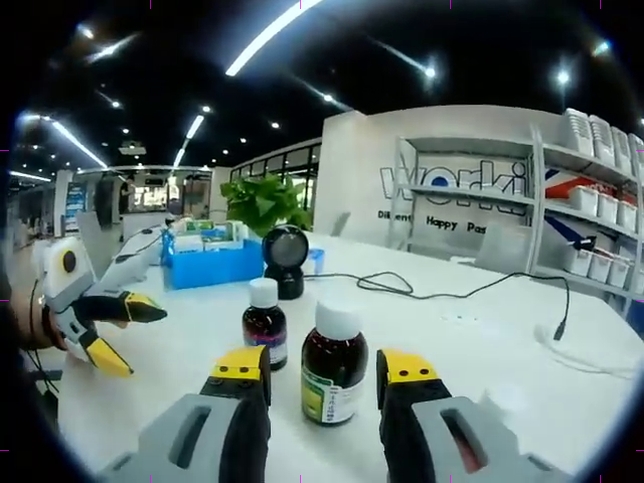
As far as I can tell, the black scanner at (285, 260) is 38.6 cm from the camera.
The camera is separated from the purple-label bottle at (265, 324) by 19.0 cm.
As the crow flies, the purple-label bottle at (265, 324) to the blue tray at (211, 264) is 28.1 cm.
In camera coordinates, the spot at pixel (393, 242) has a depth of 257.5 cm.
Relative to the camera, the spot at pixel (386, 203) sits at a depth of 284.1 cm.
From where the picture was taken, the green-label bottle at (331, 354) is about 12.0 cm away.
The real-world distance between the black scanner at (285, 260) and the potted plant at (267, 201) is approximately 37.6 cm.
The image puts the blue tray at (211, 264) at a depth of 39.7 cm.
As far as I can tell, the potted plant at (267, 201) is 68.9 cm from the camera.
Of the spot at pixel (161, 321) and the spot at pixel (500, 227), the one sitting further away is the spot at pixel (500, 227).
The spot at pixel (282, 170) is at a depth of 517.9 cm.
